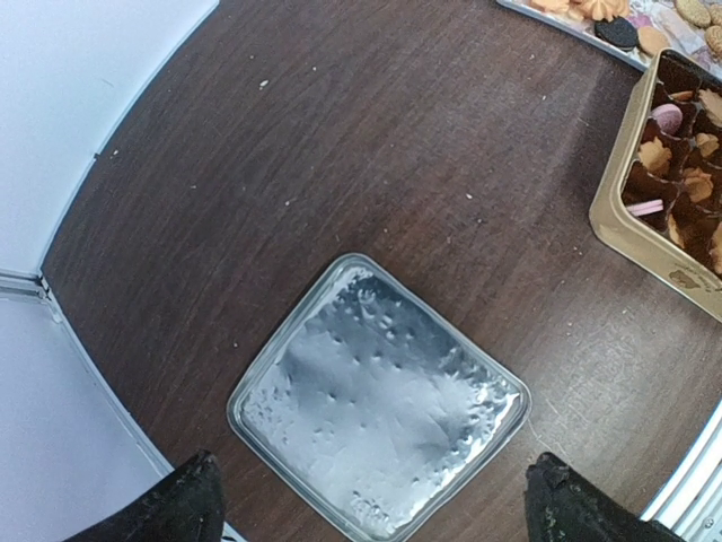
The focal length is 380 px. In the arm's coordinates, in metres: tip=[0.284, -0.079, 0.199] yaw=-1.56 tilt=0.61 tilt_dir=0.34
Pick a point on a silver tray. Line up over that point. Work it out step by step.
Silver tray: pixel (369, 403)
Where the gripper would land: (430, 390)
Offset right in the image ≈ -0.047 m
Offset up in the image ≈ -0.011 m
Image right, in the arm's axes = (cos(yaw), sin(yaw)) = (cos(-1.56), sin(-1.56)) = (0.011, -1.000)
Image up, in the arm's axes = (-sin(yaw), cos(yaw)) = (1.000, 0.011)
Move = offset right × image right + offset up × image up = -0.047 × (0.011, -1.000) + (-0.011) × (1.000, 0.011) = (-0.012, 0.047) m
Goal = tip + move = (0.284, -0.079) + (-0.012, 0.047) = (0.272, -0.032) m
Distance to move = √((-0.012)² + 0.047²) = 0.049 m
Lined up before the move (within 0.02 m)? 0.049 ≥ 0.02, so no
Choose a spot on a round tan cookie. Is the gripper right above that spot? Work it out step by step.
Round tan cookie: pixel (652, 40)
Where the gripper would land: (430, 390)
Offset right in the image ≈ 0.248 m
Offset up in the image ≈ 0.321 m
Image right, in the arm's axes = (cos(yaw), sin(yaw)) = (cos(-1.56), sin(-1.56)) = (0.011, -1.000)
Image up, in the arm's axes = (-sin(yaw), cos(yaw)) = (1.000, 0.011)
Move = offset right × image right + offset up × image up = 0.248 × (0.011, -1.000) + 0.321 × (1.000, 0.011) = (0.324, -0.244) m
Goal = tip + move = (0.284, -0.079) + (0.324, -0.244) = (0.608, -0.323) m
Distance to move = √(0.324² + (-0.244)²) = 0.406 m
Lined up (within 0.02 m)? 0.406 ≥ 0.02, so no
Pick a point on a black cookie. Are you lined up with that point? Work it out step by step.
Black cookie: pixel (617, 33)
Where the gripper would land: (430, 390)
Offset right in the image ≈ 0.201 m
Offset up in the image ≈ 0.316 m
Image right, in the arm's axes = (cos(yaw), sin(yaw)) = (cos(-1.56), sin(-1.56)) = (0.011, -1.000)
Image up, in the arm's axes = (-sin(yaw), cos(yaw)) = (1.000, 0.011)
Move = offset right × image right + offset up × image up = 0.201 × (0.011, -1.000) + 0.316 × (1.000, 0.011) = (0.318, -0.198) m
Goal = tip + move = (0.284, -0.079) + (0.318, -0.198) = (0.602, -0.277) m
Distance to move = √(0.318² + (-0.198)²) = 0.375 m
Lined up (within 0.02 m)? 0.375 ≥ 0.02, so no
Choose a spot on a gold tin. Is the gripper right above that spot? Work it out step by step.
Gold tin: pixel (672, 72)
Where the gripper would land: (430, 390)
Offset right in the image ≈ 0.231 m
Offset up in the image ≈ 0.253 m
Image right, in the arm's axes = (cos(yaw), sin(yaw)) = (cos(-1.56), sin(-1.56)) = (0.011, -1.000)
Image up, in the arm's axes = (-sin(yaw), cos(yaw)) = (1.000, 0.011)
Move = offset right × image right + offset up × image up = 0.231 × (0.011, -1.000) + 0.253 × (1.000, 0.011) = (0.256, -0.228) m
Goal = tip + move = (0.284, -0.079) + (0.256, -0.228) = (0.540, -0.307) m
Distance to move = √(0.256² + (-0.228)²) = 0.343 m
Lined up (within 0.02 m)? 0.343 ≥ 0.02, so no
